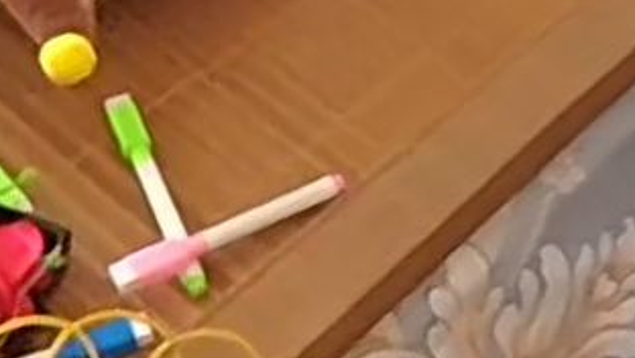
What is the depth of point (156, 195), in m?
0.61
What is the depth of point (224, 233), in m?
0.59
